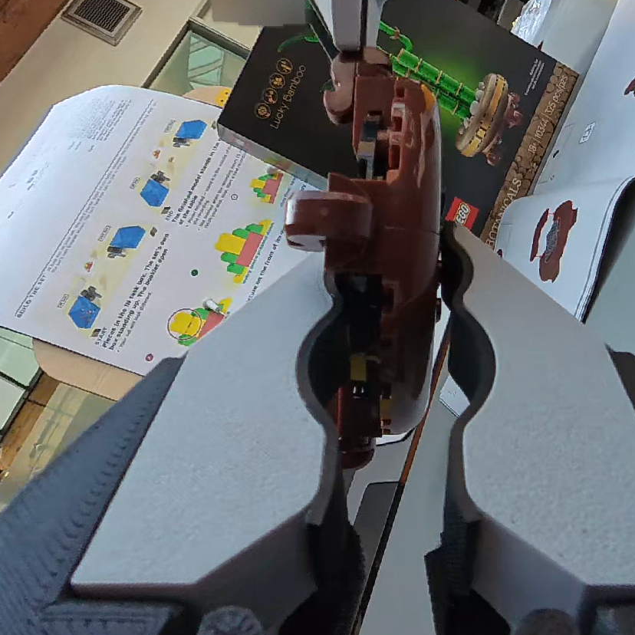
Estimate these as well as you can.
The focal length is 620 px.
Operator: Find the difference in distance from the camera, point x=169, y=60 versus point x=359, y=245. Report lengths in centimeters.
Robot: 488.0
Operator: depth of point x=109, y=482
Report lengths in centimeters.
Robot: 8.1
Operator: Is point x=593, y=366 more in the foreground than point x=17, y=376? (Y/N)
Robot: Y
